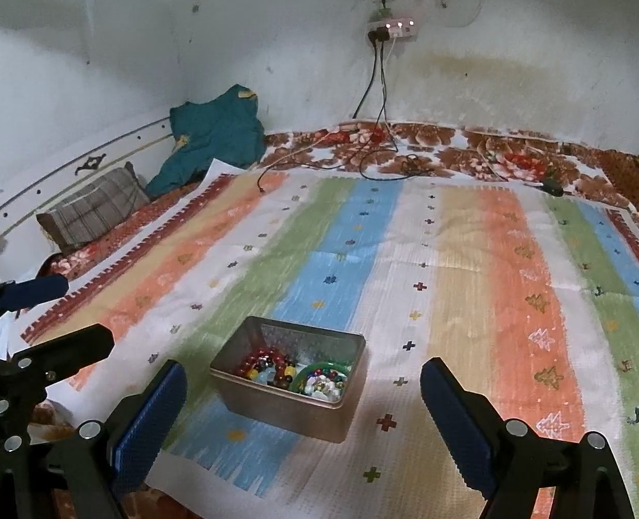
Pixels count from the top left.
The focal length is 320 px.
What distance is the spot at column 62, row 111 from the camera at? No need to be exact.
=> 75 cm
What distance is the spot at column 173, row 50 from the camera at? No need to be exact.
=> 114 cm
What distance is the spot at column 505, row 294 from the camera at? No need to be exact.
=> 41 cm
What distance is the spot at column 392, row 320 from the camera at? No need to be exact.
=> 41 cm
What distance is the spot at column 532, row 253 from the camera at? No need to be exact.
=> 49 cm
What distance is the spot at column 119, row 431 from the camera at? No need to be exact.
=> 6 cm
